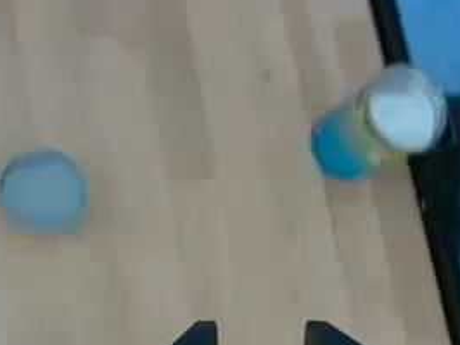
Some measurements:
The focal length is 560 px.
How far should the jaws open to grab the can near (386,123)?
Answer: I'd estimate 60 millimeters.
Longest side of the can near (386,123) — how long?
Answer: About 118 millimeters, I think.
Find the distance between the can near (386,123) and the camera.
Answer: It's roughly 407 millimeters from the lens.
